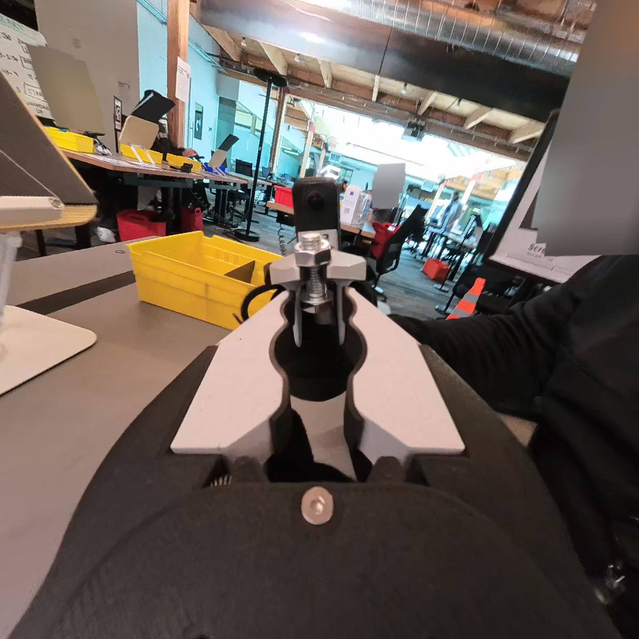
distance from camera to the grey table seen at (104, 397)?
Roughly 301 millimetres.

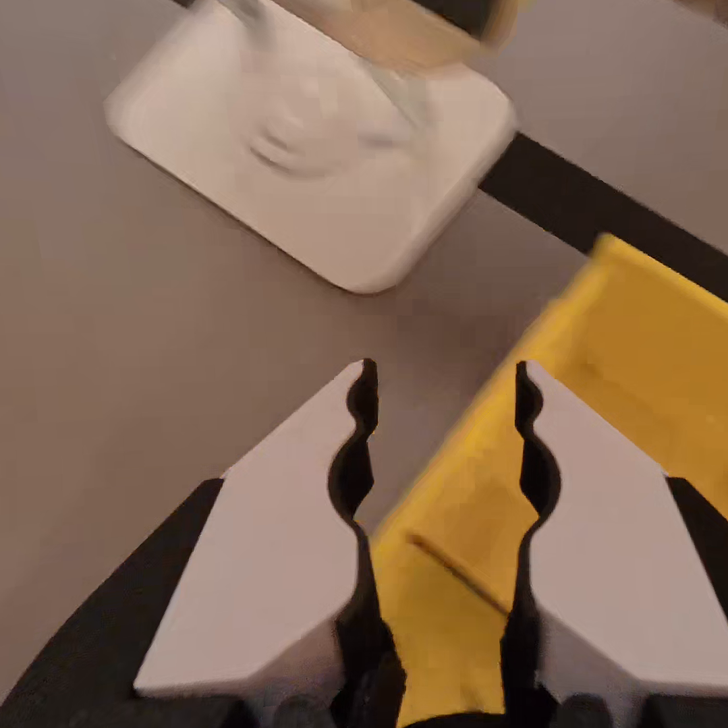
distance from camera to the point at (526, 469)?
Roughly 104 millimetres.

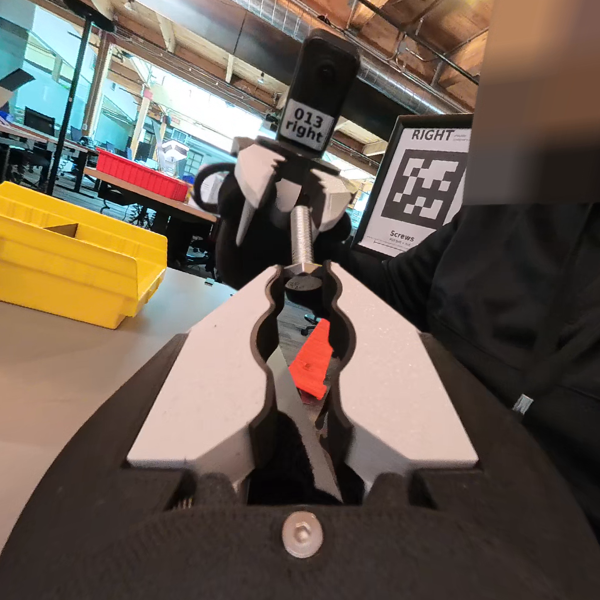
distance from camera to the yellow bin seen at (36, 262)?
Roughly 386 millimetres.

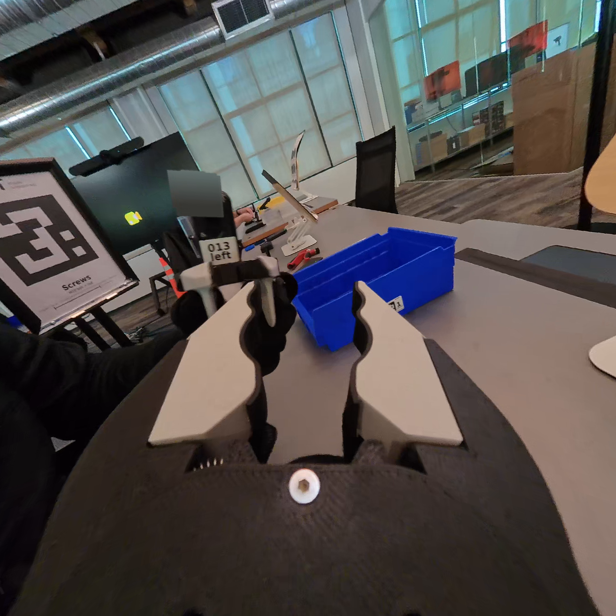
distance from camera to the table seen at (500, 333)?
Roughly 369 millimetres.

